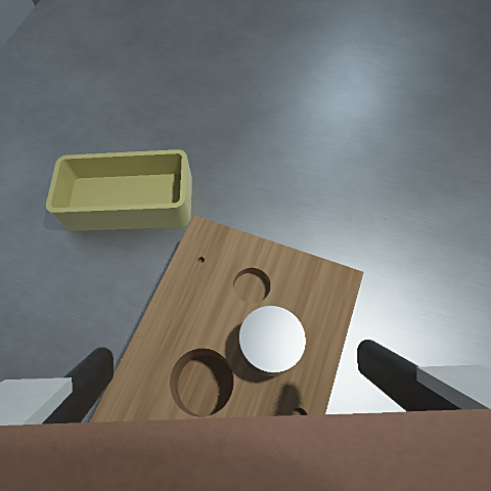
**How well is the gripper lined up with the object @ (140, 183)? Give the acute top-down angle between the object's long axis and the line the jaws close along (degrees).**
2

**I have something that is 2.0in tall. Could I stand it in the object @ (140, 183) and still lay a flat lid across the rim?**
No.

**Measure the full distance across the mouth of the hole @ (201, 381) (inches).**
1.5

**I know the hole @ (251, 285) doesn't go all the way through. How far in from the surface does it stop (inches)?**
0.4

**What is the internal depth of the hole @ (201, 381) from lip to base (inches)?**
1.2

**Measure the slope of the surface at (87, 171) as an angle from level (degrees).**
90

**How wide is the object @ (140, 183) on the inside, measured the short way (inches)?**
2.0

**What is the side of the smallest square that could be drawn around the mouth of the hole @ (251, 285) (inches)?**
1.0

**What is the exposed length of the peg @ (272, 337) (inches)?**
1.0

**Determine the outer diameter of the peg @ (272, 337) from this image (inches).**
1.4

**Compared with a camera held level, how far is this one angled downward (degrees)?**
65

